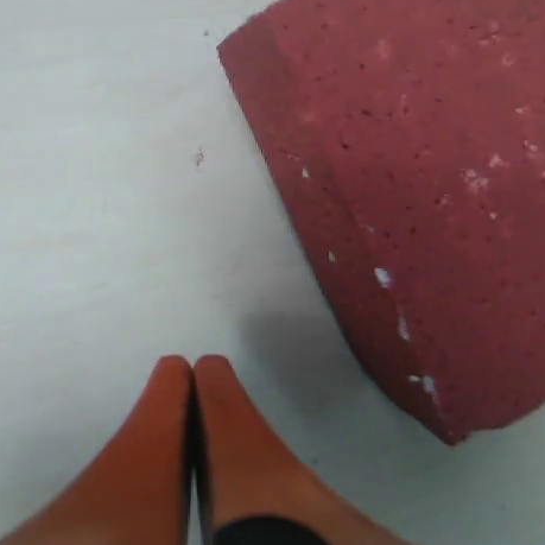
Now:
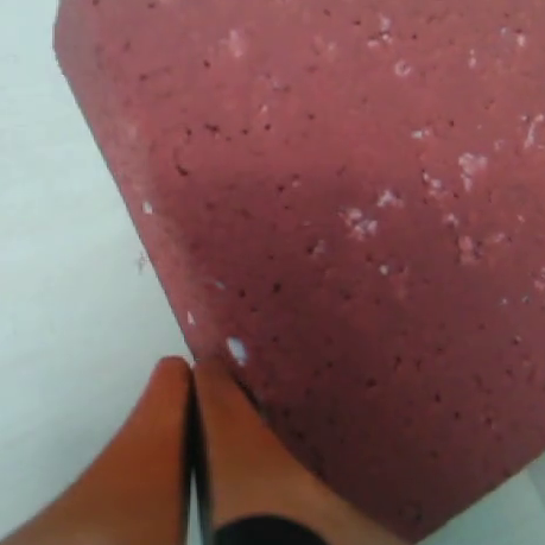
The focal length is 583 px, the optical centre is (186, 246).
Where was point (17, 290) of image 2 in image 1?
[73, 169]
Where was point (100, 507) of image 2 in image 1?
on the gripper
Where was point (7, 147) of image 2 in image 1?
[74, 18]
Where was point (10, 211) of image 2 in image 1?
[72, 86]
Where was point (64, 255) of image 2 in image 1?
[124, 140]
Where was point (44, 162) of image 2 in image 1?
[111, 38]
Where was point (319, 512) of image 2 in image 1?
on the gripper
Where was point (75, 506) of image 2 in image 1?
on the gripper
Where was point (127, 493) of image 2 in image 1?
on the gripper
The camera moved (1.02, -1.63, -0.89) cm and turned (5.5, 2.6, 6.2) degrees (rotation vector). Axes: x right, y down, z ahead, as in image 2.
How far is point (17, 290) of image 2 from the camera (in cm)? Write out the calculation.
Match in image 1: (73, 169)
Lens distortion: small
Corrected for the turn = (73, 169) rotated by (-5.5, -2.6, -6.2) degrees = (42, 239)
Shift in y = 239 − 290 = -51 px
Pixels from centre = 239 − 246 = -7 px
Depth = (focal length × move down − pixels from centre × move ahead) ÷ shift = (583 × (-1.63) − (-7) × (-0.89)) ÷ (-51) = (-950.29 − 6.23) ÷ (-51) = -956.52 ÷ (-51) = 18.8 cm
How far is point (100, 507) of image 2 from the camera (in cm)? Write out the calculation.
Match in image 1: it moves with the camera, so can't triangulate
Depth by eye ≈ 6.7 cm
